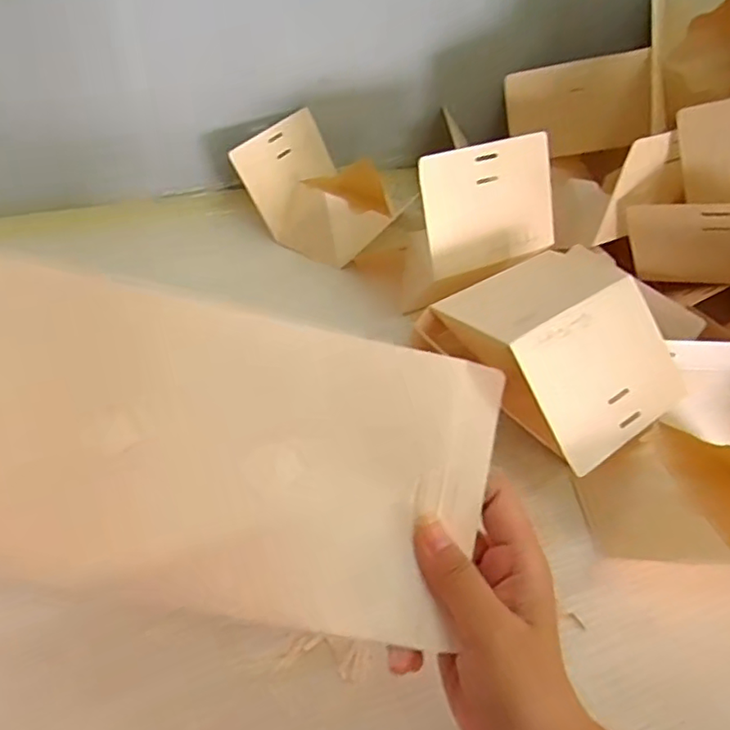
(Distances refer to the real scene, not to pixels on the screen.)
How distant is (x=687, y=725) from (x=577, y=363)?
0.688ft

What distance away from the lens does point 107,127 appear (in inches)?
25.03

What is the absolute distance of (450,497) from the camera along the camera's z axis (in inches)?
11.27

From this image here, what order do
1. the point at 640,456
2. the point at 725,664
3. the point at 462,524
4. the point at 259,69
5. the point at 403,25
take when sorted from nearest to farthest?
the point at 462,524, the point at 725,664, the point at 640,456, the point at 403,25, the point at 259,69

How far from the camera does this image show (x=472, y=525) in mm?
286

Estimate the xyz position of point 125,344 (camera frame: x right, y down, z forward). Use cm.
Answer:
(-10.7, -0.9, 28.2)

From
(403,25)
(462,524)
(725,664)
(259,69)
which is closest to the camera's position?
(462,524)

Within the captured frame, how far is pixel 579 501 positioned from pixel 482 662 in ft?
0.675

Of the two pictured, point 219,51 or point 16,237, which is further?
point 219,51

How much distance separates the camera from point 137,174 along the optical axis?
666mm

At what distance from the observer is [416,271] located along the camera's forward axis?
520mm

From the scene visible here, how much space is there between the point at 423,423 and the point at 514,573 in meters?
0.075

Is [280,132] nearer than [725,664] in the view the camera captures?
No

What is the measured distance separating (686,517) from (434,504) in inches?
7.82

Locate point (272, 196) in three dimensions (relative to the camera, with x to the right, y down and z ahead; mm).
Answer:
(-90, -165, 618)

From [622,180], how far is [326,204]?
255 mm

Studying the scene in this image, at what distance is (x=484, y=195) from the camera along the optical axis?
1.655 feet

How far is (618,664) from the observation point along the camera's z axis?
1.173 feet

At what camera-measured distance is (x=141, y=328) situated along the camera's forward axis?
279 mm

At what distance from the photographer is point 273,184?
620 mm

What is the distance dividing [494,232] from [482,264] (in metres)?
0.028

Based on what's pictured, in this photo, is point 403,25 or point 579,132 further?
point 403,25

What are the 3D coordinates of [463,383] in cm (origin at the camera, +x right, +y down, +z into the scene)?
(4.5, 0.8, 29.1)
